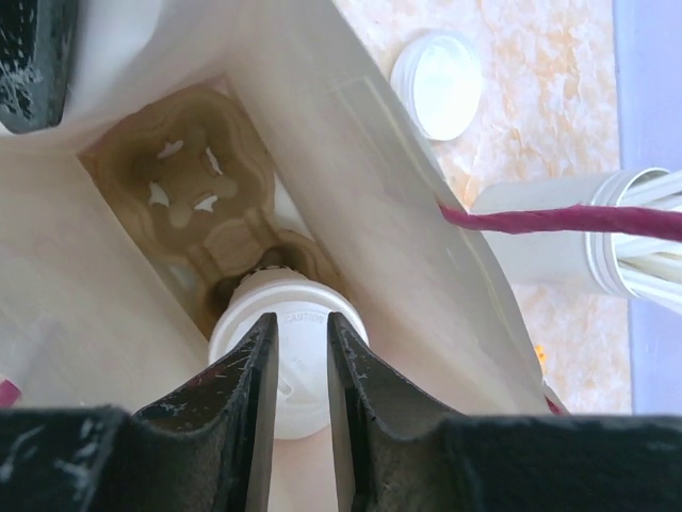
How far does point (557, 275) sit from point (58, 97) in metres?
0.403

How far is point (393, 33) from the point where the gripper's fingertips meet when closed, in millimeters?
364

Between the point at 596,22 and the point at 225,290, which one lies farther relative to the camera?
the point at 596,22

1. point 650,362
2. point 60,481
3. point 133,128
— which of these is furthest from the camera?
point 650,362

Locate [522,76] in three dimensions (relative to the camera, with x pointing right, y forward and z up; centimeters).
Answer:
(19.4, 50.4, 19.3)

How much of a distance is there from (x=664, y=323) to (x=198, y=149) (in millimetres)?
609

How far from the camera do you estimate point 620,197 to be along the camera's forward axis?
351 millimetres

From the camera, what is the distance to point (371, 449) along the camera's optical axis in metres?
0.063

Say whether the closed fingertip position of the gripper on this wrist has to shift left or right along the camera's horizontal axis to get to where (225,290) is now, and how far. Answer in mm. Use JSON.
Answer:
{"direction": "left", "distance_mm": 81}

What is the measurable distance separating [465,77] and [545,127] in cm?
14.4

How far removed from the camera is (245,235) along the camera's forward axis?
1.216 ft

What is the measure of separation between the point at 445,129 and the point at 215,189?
21.8 cm

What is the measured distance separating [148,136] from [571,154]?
463mm

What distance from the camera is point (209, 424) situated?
0.065m

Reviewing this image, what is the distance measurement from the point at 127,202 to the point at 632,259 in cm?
40.0

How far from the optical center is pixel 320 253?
377mm

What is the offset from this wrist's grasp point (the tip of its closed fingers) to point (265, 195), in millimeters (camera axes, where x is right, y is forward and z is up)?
(-50, 226, 71)

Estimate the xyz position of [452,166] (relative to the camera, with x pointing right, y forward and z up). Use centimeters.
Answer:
(11.0, 46.8, 8.9)

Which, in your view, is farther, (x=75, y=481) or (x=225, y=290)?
(x=225, y=290)

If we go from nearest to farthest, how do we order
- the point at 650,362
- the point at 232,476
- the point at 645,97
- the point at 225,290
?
the point at 232,476 → the point at 225,290 → the point at 645,97 → the point at 650,362

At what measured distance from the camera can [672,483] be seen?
0.032m

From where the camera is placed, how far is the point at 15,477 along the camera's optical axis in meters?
0.029

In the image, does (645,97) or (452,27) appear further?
(645,97)

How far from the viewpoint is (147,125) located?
32.4cm

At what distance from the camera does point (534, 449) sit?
33mm

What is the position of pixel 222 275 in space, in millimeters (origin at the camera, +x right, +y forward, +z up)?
(-95, 363, -16)

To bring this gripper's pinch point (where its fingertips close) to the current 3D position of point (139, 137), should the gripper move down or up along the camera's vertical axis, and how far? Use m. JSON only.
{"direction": "up", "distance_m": 0.107}
